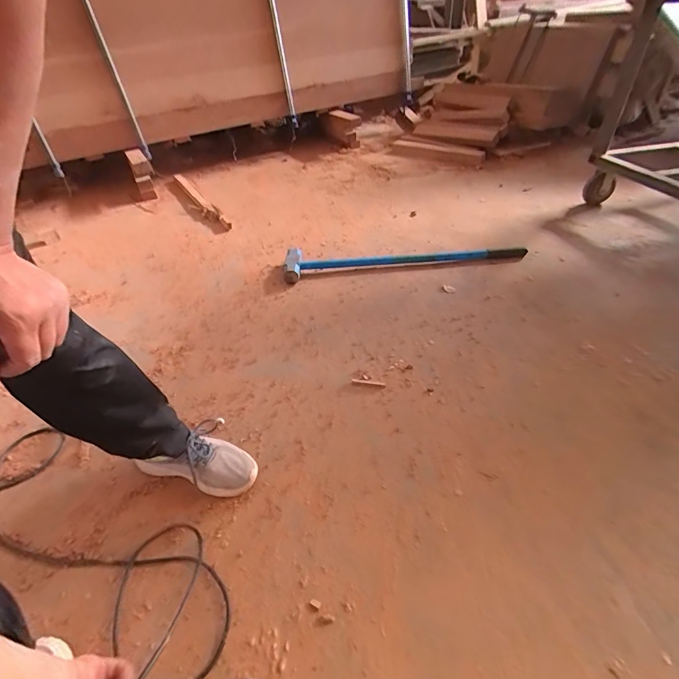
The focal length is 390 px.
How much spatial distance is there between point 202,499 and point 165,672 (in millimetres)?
270

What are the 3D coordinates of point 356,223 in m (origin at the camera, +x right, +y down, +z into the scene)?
(0.072, -0.500, 1.665)

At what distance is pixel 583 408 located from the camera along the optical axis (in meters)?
0.913

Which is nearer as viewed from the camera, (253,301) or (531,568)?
(531,568)

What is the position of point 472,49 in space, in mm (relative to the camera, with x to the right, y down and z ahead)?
(636, -1390, 1848)

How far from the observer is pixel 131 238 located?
169.8cm

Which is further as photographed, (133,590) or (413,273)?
(413,273)

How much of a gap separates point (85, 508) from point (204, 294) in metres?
0.753

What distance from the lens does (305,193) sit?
6.224 ft

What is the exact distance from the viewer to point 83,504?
78.9 cm

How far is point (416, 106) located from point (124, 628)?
2756mm

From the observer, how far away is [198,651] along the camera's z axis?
0.605 metres

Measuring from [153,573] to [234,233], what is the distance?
50.22 inches

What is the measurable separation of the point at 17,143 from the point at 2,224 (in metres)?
0.075

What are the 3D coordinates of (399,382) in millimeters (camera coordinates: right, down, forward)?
(156, 112, 1007)

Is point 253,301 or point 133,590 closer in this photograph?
point 133,590

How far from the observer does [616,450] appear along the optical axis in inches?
32.64

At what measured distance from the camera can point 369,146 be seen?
2201 millimetres

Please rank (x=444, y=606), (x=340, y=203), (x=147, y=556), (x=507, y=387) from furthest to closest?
(x=340, y=203) → (x=507, y=387) → (x=147, y=556) → (x=444, y=606)

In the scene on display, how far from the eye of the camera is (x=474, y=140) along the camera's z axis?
1975 mm

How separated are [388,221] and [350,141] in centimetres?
84.5

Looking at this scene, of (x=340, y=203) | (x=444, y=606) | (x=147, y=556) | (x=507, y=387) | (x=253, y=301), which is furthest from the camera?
(x=340, y=203)

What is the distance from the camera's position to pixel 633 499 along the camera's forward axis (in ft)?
2.450
